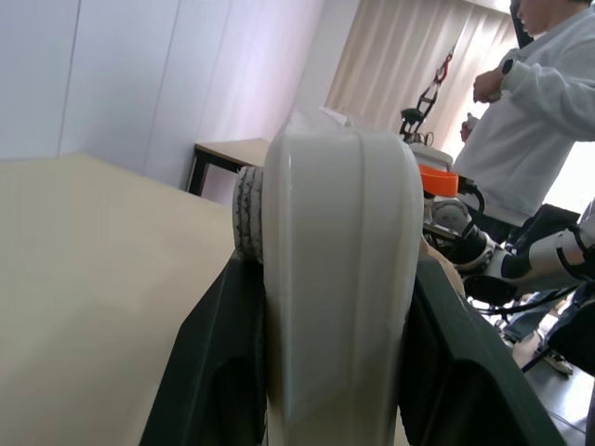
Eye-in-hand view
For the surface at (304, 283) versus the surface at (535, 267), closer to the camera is the surface at (304, 283).
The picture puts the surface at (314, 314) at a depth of 6.4cm.
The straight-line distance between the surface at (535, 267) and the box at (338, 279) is 43.2cm.
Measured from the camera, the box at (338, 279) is 6.3cm away.
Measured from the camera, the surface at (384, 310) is 6.4cm away.
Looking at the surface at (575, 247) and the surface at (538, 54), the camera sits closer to the surface at (575, 247).
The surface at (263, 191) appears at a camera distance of 6.8cm.
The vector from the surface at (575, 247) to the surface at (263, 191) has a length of 43.2cm.
